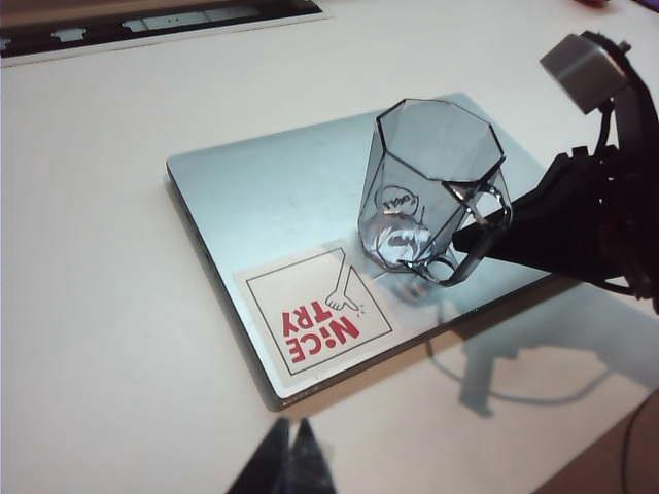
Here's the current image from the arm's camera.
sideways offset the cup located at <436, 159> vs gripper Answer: 7.2 centimeters right
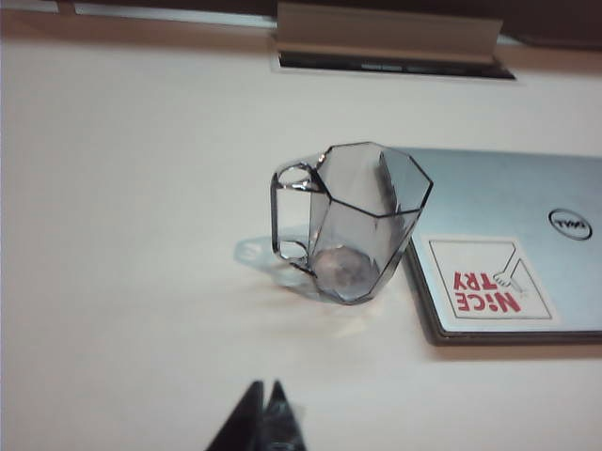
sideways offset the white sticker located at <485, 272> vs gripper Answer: 15.0 centimeters right
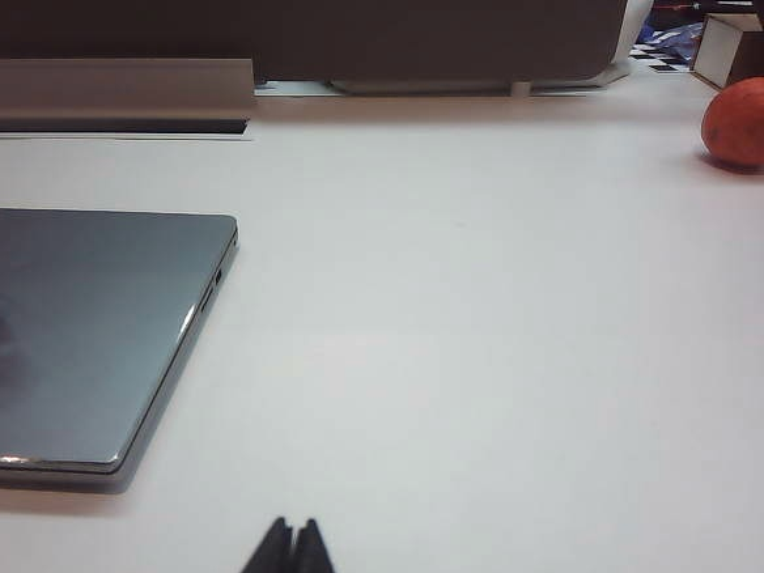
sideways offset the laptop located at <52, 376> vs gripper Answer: 14.0 centimeters left
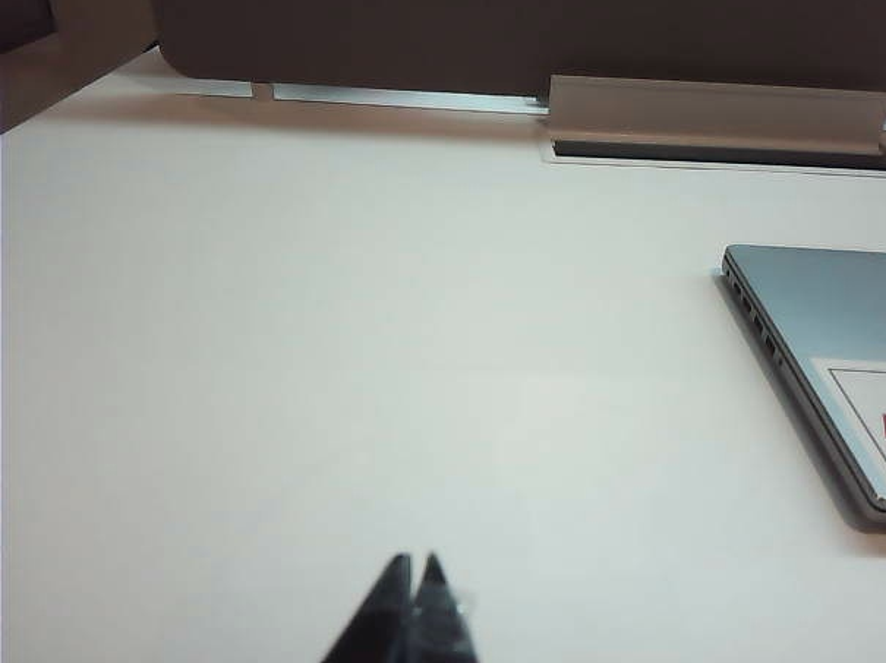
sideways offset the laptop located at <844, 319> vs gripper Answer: 21.6 centimeters right
